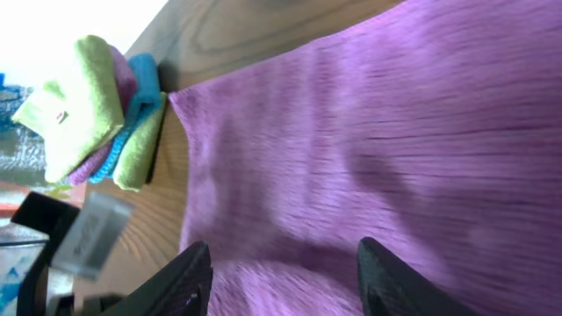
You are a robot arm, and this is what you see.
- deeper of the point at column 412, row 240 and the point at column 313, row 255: The point at column 313, row 255.
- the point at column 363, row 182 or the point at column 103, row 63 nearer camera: The point at column 363, row 182.
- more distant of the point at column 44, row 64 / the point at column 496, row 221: The point at column 44, row 64.
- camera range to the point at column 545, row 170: 85 millimetres.
